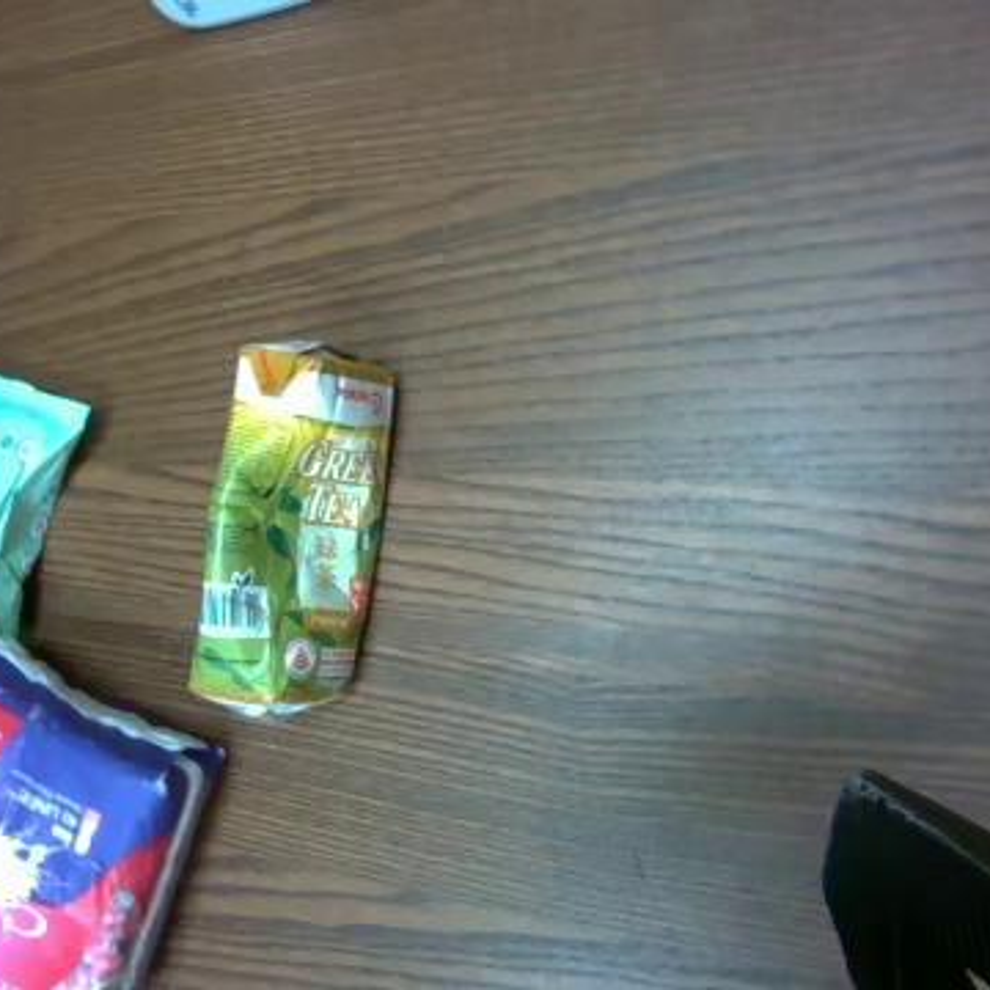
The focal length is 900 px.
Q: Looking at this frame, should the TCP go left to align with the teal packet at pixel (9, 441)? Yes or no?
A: yes
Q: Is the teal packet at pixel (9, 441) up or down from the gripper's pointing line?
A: down
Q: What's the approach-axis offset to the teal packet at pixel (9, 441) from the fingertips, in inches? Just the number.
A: 12
